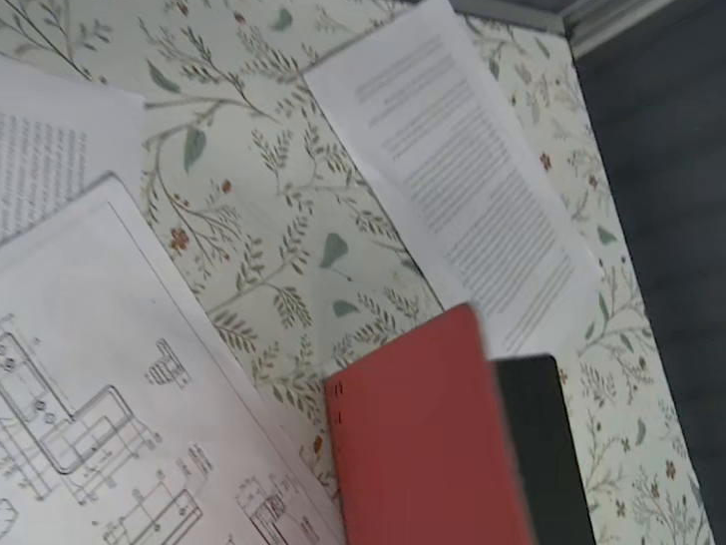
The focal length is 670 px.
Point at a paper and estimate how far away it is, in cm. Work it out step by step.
Location: (406, 93)
Endpoints: (372, 33), (559, 346)
Size in the image = sqrt((559 - 372)**2 + (346 - 33)**2) = 365 px
Real size ~ 29.5 cm
Distance from the camera = focal length * real size / size in the image = 670 * 29.5 / 365 = 54.2 cm
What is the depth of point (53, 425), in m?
0.337
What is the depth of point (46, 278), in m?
0.353
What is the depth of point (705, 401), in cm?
69.1
